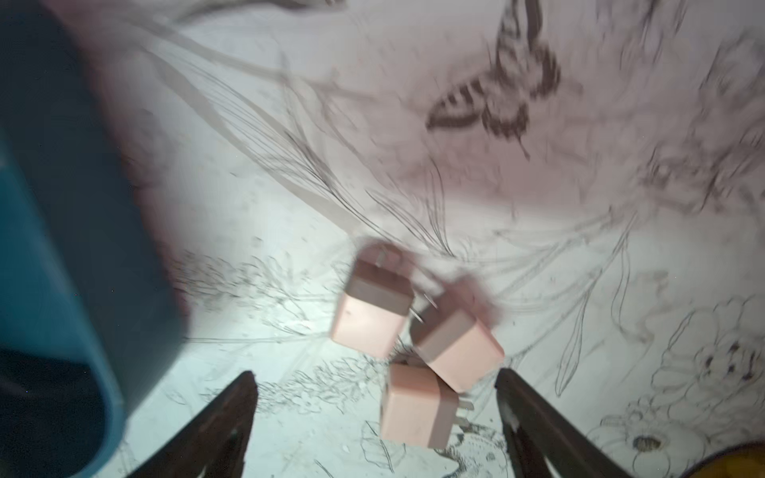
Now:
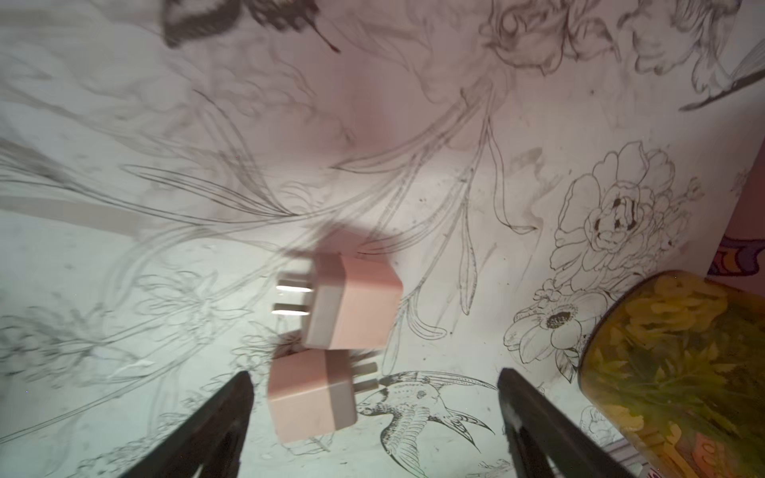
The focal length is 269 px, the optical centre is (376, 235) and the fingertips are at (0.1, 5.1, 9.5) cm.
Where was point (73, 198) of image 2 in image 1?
[330, 199]
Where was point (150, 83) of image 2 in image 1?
[406, 146]
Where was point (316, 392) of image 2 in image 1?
[429, 404]
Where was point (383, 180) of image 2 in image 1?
[527, 254]
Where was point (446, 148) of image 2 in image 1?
[585, 246]
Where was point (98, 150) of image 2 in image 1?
[359, 176]
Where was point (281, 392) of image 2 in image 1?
[402, 391]
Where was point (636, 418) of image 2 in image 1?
out of view
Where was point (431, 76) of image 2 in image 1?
[590, 191]
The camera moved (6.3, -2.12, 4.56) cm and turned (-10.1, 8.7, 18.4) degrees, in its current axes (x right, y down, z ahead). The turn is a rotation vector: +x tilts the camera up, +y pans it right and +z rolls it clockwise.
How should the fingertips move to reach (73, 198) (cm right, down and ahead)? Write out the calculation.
Same point in image 1: (330, 199)
Lens distortion: small
With the camera's turn undone = (330, 199) rotated by (10.1, -8.7, -18.4) degrees = (267, 172)
Parallax in x = 267 - 73 = 194 px
Pixels from centre = 267 - 376 = -109 px
Depth = (focal length * move right - pixels from centre * move ahead) / parallax = (269 * 6.3 - (-109) * 4.56) / 194 = (1694.7 - (-497.04)) / 194 = 2191.74 / 194 = 11.3 cm
Right of the camera ~ -12.8 cm
Down from the camera ~ -1.4 cm
From the fingertips = (right, down, depth) - fingertips = (-12.8, -1.4, 11.3) - (0.1, 5.1, 9.5) = (-12.9, -6.5, 1.8) cm
Between the fingers? no
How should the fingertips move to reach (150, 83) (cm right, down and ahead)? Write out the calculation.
Same point in image 1: (406, 146)
Lens distortion: small
With the camera's turn undone = (406, 146) rotated by (10.1, -8.7, -18.4) degrees = (326, 91)
Parallax in x = 326 - 150 = 176 px
Pixels from centre = 326 - 376 = -50 px
Depth = (focal length * move right - pixels from centre * move ahead) / parallax = (269 * 6.3 - (-50) * 4.56) / 176 = (1694.7 - (-228)) / 176 = 1922.7 / 176 = 10.9 cm
Right of the camera ~ -9.2 cm
Down from the camera ~ -5.8 cm
From the fingertips = (right, down, depth) - fingertips = (-9.2, -5.8, 10.9) - (0.1, 5.1, 9.5) = (-9.3, -10.9, 1.4) cm
Between the fingers? no
